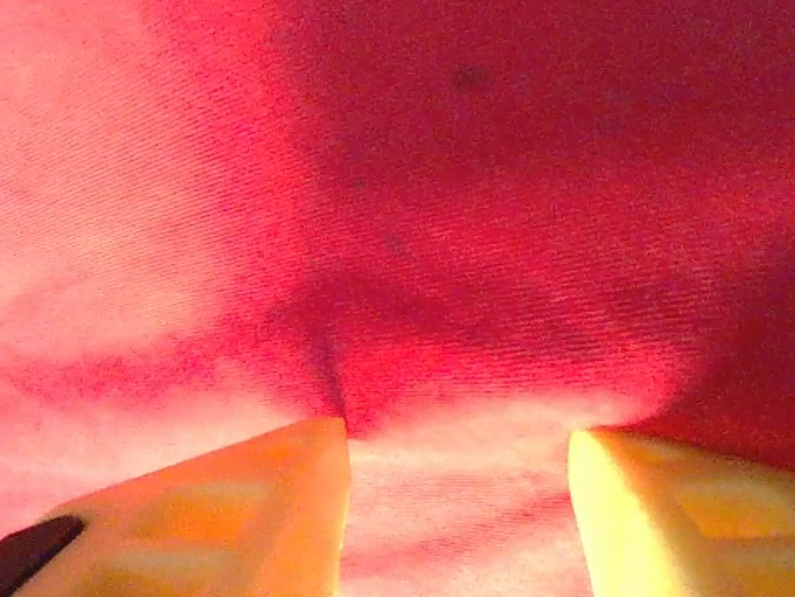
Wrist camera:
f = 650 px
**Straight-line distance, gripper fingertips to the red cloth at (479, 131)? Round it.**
2 inches

